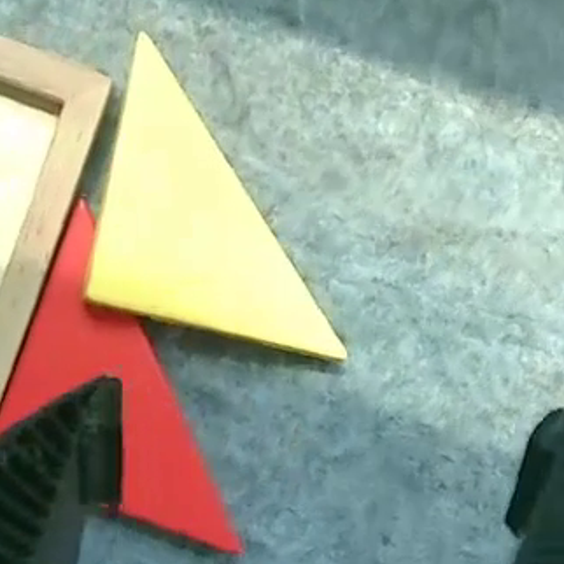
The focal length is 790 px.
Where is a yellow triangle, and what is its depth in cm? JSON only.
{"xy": [186, 226], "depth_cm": 19.6}
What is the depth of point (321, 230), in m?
0.208
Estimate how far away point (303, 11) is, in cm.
21.0
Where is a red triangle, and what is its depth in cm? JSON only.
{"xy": [160, 445], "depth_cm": 19.4}
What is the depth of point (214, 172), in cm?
19.8
